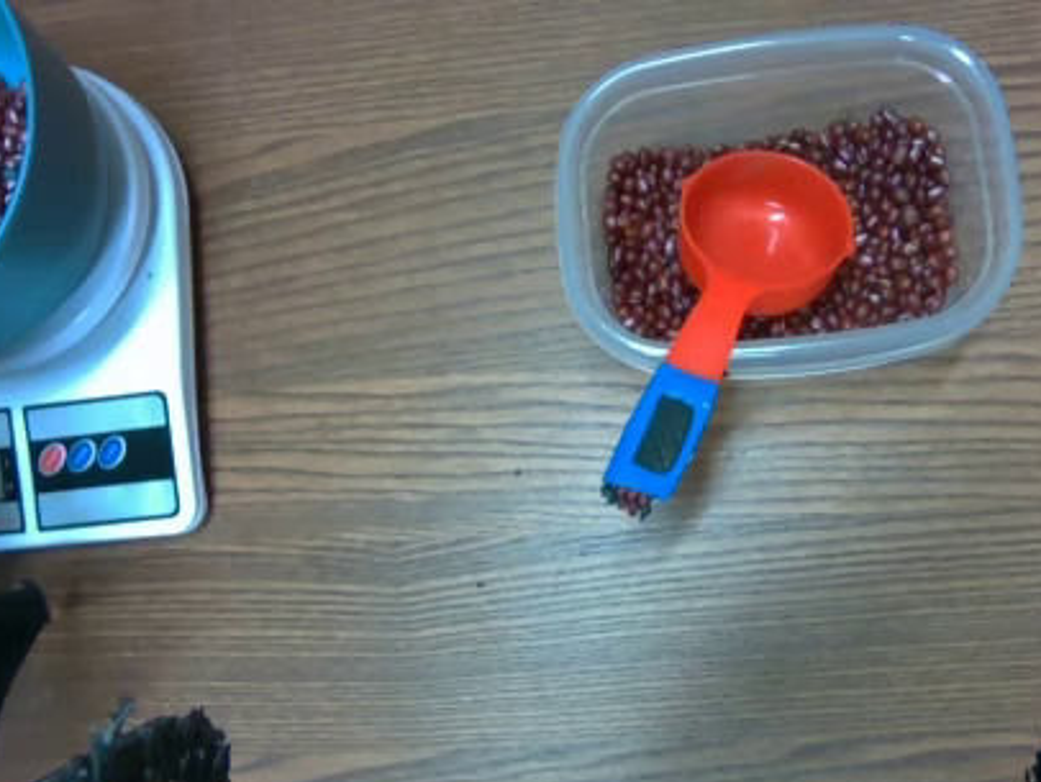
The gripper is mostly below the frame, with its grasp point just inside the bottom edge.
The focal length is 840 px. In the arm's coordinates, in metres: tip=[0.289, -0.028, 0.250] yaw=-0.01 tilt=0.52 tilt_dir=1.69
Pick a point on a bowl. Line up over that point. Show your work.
Bowl: at (752, 88)
Where the gripper would land: (682, 591)
Offset right in the picture: about 0.028 m
Offset up in the picture: about 0.190 m
Picture right, in the arm's axes = (cos(yaw), sin(yaw)) = (cos(-0.01), sin(-0.01)) = (1.000, -0.010)
Picture up, in the arm's axes = (-sin(yaw), cos(yaw)) = (0.010, 1.000)
Move = offset right * picture right + offset up * picture up = 0.028 * (1.000, -0.010) + 0.190 * (0.010, 1.000) = (0.030, 0.190) m
Target = tip + move = (0.289, -0.028) + (0.030, 0.190) = (0.319, 0.162) m
Length of the move = sqrt(0.030^2 + 0.190^2) = 0.192 m
Lined up to begin with (within 0.02 m)? 0.192 >= 0.02, so no
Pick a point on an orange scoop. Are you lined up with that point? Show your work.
Orange scoop: at (762, 206)
Where the gripper would land: (682, 591)
Offset right in the picture: about 0.033 m
Offset up in the picture: about 0.155 m
Picture right, in the arm's axes = (cos(yaw), sin(yaw)) = (cos(-0.01), sin(-0.01)) = (1.000, -0.010)
Picture up, in the arm's axes = (-sin(yaw), cos(yaw)) = (0.010, 1.000)
Move = offset right * picture right + offset up * picture up = 0.033 * (1.000, -0.010) + 0.155 * (0.010, 1.000) = (0.035, 0.155) m
Target = tip + move = (0.289, -0.028) + (0.035, 0.155) = (0.324, 0.127) m
Length of the move = sqrt(0.035^2 + 0.155^2) = 0.159 m
Lined up (within 0.02 m)? 0.159 >= 0.02, so no
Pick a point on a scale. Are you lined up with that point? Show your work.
Scale: at (34, 452)
Where the gripper would land: (682, 591)
Offset right in the picture: about -0.287 m
Offset up in the picture: about 0.059 m
Picture right, in the arm's axes = (cos(yaw), sin(yaw)) = (cos(-0.01), sin(-0.01)) = (1.000, -0.010)
Picture up, in the arm's axes = (-sin(yaw), cos(yaw)) = (0.010, 1.000)
Move = offset right * picture right + offset up * picture up = -0.287 * (1.000, -0.010) + 0.059 * (0.010, 1.000) = (-0.286, 0.062) m
Target = tip + move = (0.289, -0.028) + (-0.286, 0.062) = (0.003, 0.034) m
Length of the move = sqrt((-0.286)^2 + 0.062^2) = 0.293 m
Lined up (within 0.02 m)? 0.293 >= 0.02, so no
